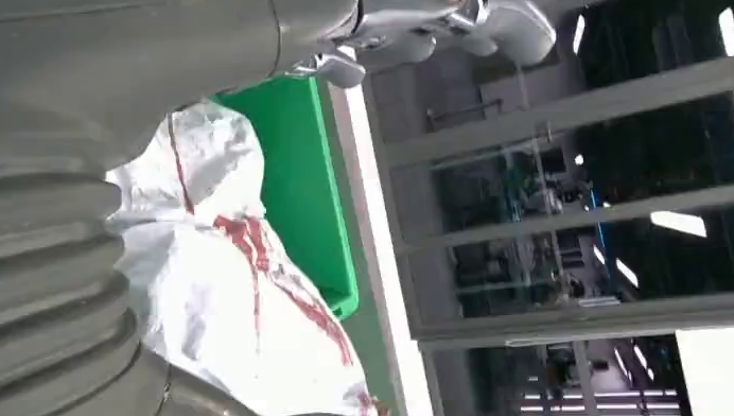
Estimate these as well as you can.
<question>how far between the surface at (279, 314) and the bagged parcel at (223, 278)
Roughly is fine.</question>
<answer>Close to 4 cm.</answer>
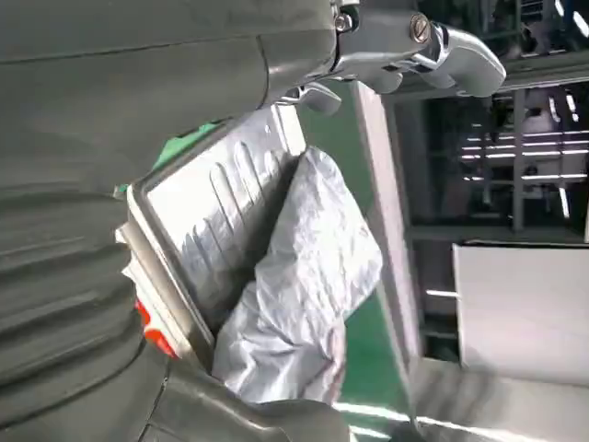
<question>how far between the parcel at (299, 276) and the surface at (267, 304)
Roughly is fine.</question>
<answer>Close to 4 cm.</answer>
